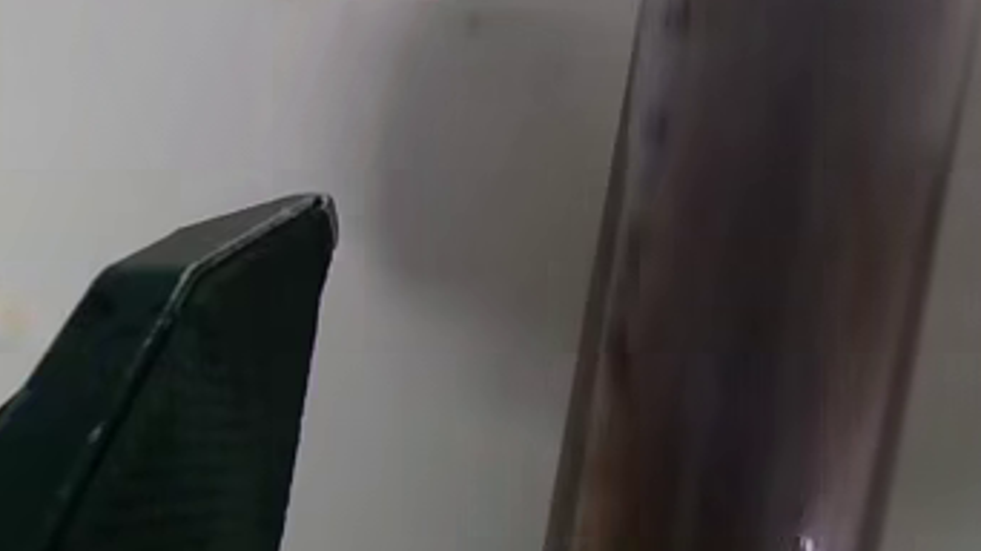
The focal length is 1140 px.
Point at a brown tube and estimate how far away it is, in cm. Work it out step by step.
Pixel: (801, 210)
Endpoints: (606, 198), (932, 245)
Size in the image = sqrt((932 - 606)^2 + (245 - 198)^2) = 329 px
True size ≈ 2.8 cm
Distance = focal length * true size / size in the image = 1140 * 2.8 / 329 = 9.7 cm
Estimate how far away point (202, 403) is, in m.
0.072
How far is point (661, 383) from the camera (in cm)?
9.4
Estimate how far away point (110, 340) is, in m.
0.068
